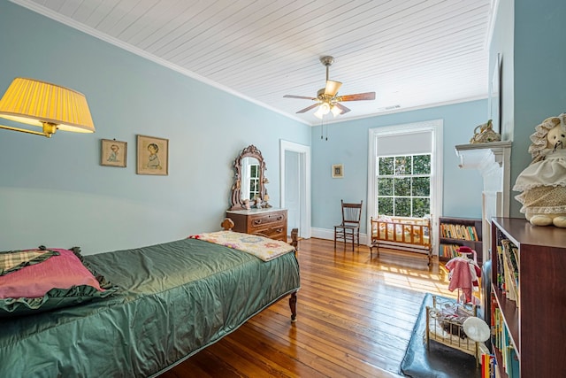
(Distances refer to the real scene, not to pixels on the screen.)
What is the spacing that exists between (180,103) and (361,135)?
3.59 metres

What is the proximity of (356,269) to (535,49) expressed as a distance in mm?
3086

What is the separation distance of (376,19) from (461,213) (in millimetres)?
3590

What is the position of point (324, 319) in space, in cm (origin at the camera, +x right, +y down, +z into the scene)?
(39, 124, 236)

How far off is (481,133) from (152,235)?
3.38m

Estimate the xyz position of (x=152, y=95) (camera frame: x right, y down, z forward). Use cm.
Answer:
(-155, -111, 293)

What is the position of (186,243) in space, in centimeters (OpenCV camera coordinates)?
(-89, 50, 227)

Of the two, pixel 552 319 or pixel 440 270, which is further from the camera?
pixel 440 270

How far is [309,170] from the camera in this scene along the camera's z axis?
588 centimetres

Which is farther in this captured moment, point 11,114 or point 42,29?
point 42,29

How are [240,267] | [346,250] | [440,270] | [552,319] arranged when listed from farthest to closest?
[346,250] → [440,270] → [240,267] → [552,319]

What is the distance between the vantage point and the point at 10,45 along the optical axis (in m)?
2.02

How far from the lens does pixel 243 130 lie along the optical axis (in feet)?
13.6

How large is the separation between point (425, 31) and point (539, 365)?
2.64 meters

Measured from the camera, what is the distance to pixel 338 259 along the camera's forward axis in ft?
13.8

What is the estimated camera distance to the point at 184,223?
129 inches

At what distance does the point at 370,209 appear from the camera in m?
5.05

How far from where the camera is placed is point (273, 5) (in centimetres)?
204

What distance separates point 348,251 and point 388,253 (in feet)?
2.37

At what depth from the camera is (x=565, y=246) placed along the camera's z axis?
777mm

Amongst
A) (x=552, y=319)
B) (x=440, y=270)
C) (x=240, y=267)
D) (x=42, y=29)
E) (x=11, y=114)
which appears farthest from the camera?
(x=440, y=270)

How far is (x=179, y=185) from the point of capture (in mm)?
3219

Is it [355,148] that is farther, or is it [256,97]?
[355,148]
